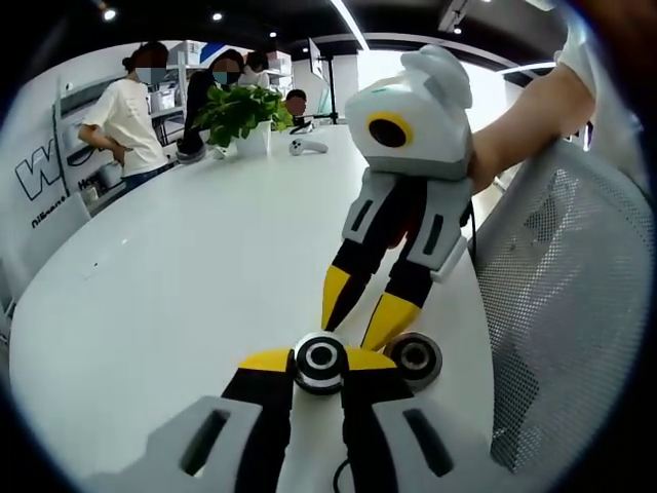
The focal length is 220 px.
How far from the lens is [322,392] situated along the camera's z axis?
0.115m

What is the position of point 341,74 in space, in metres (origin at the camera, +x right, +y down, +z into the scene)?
(0.426, -4.375, 4.074)

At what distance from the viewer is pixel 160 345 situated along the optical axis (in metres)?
0.142

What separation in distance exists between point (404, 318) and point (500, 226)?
7.79 inches

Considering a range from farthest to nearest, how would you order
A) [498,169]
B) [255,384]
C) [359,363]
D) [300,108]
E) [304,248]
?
1. [300,108]
2. [304,248]
3. [498,169]
4. [359,363]
5. [255,384]

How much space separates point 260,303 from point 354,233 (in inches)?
4.10

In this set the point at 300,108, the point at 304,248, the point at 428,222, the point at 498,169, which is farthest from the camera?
the point at 300,108

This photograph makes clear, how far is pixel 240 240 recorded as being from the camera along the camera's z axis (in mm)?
269

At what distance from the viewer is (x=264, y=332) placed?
162 mm

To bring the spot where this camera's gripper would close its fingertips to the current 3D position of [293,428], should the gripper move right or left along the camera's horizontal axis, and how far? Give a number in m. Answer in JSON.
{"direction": "left", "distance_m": 0.023}

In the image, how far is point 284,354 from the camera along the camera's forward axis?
0.099 meters

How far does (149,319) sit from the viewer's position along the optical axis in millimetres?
163

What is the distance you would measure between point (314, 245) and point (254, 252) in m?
0.073

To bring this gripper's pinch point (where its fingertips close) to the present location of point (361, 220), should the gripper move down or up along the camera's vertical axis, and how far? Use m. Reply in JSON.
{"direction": "up", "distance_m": 0.081}

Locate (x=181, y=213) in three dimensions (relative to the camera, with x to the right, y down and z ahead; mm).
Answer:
(-292, -76, 370)

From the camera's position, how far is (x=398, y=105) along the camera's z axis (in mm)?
89

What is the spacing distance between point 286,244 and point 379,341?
0.168 metres

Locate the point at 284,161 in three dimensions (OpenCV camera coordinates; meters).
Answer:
(-0.118, -0.267, 0.608)

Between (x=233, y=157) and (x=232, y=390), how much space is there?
89.6 centimetres

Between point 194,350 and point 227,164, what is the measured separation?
69.5 centimetres

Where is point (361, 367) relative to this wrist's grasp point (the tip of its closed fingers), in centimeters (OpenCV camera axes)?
(1.4, -0.3, -2.4)

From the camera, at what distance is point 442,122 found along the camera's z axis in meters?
0.088

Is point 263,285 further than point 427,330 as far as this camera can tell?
Yes

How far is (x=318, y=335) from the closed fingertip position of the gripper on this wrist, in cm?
2.2

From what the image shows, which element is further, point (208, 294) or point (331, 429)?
point (208, 294)

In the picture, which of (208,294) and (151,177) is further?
(151,177)

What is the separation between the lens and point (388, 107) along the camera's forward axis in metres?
0.092
